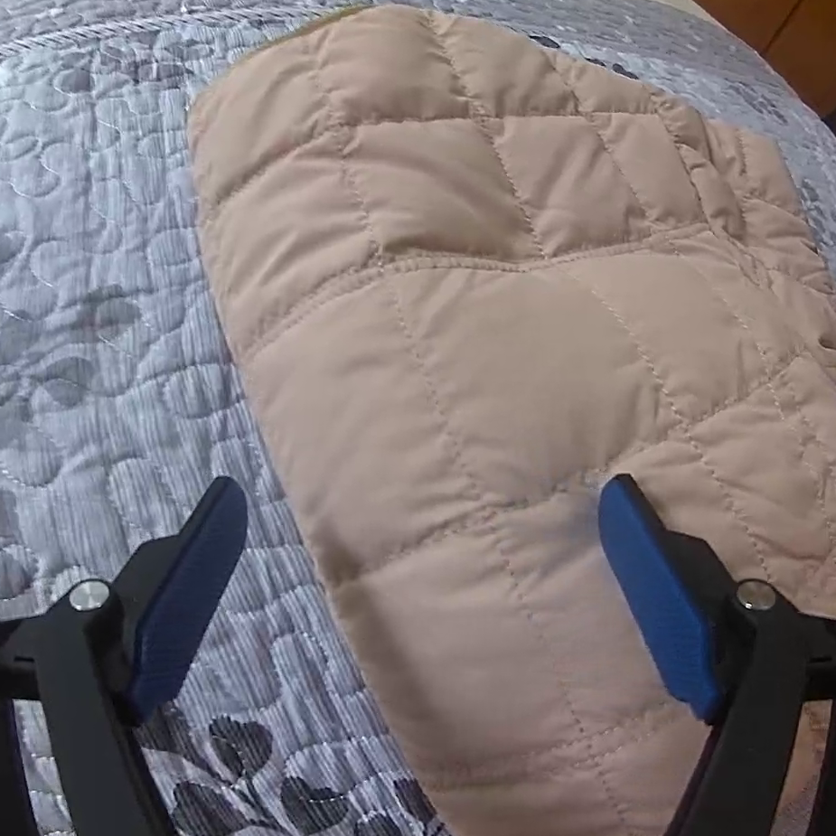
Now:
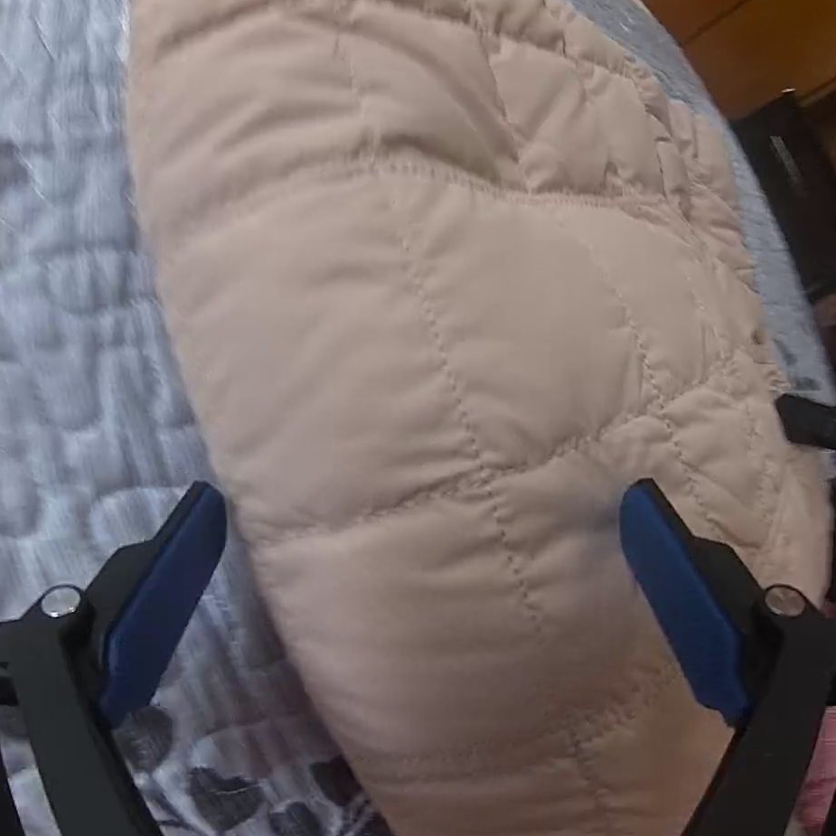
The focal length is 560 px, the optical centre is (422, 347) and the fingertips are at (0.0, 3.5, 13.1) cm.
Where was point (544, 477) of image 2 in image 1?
[547, 511]
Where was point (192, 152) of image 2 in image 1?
[248, 284]
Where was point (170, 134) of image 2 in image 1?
[232, 270]
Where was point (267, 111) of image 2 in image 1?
[295, 242]
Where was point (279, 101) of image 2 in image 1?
[304, 232]
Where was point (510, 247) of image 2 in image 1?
[510, 313]
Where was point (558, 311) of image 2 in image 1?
[554, 363]
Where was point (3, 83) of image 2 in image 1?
[104, 239]
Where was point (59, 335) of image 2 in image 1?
[175, 435]
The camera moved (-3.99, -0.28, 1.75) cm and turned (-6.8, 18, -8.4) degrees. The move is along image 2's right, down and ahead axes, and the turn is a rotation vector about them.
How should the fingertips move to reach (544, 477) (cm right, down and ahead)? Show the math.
Match in image 1: (547, 511)
Lens distortion: small
Without the rotation = (547, 511) rotated by (6.8, -18, 8.4) degrees = (349, 442)
Shift in x = 349 − 544 = -195 px
Pixels from centre = 349 − 422 = -73 px
Depth = (focal length × move right − pixels from centre × move ahead) ÷ shift = (560 × (-3.99) − (-73) × 1.75) ÷ (-195) = (-2234.4 − (-127.75)) ÷ (-195) = -2106.65 ÷ (-195) = 10.8 cm
Right of the camera = (x − centre x) × depth ÷ focal length = (544 − 422) × 10.8 ÷ 560 = 2.4 cm
Down from the camera = (y − centre y) × depth ÷ focal length = (477 − 347) × 10.8 ÷ 560 = 2.5 cm
Offset = (right, down, depth) − fingertips = (2.4, 2.5, 10.8) − (0.0, 3.5, 13.1) = (2.4, -1.0, -2.3) cm
Between the fingers? maybe
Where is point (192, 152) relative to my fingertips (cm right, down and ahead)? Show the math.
Match in image 1: (248, 284)
Lens distortion: too large to triangulate
Depth ≈ 11.4 cm
Right of the camera ≈ -5.2 cm
Down from the camera ≈ -4.4 cm
Offset = (right, down, depth) − fingertips = (-5.2, -4.4, 11.4) − (0.0, 3.5, 13.1) = (-5.2, -7.9, -1.7) cm
Between the fingers? no
